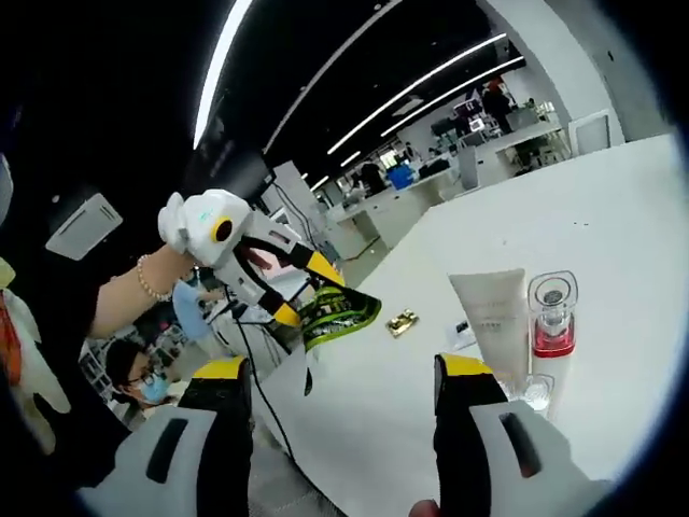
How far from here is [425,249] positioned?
2.366 feet

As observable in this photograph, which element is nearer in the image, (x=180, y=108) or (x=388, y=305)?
(x=388, y=305)

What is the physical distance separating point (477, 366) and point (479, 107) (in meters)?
5.37

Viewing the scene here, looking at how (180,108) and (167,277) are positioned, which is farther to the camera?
(180,108)

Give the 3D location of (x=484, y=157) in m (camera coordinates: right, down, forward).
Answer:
(1.378, -0.975, 1.708)

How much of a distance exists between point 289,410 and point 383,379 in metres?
0.21

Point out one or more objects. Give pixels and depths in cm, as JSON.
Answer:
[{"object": "sachet", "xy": [340, 311], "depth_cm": 18.1}, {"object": "tube", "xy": [496, 324], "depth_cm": 13.5}]

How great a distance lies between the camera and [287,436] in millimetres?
313

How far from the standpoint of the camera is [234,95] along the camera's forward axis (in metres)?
1.93

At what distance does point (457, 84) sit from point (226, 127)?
19.325 ft

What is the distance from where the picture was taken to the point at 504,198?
650mm

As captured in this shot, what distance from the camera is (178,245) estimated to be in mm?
177

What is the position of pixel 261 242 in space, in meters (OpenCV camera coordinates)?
(-0.090, -0.019, 0.246)

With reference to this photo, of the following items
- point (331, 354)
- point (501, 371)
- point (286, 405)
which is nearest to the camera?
point (501, 371)

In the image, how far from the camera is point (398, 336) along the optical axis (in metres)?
0.42

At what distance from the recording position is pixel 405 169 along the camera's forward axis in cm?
262.4

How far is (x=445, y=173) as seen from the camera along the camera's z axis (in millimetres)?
2420

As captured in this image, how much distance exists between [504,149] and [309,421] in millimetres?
2495
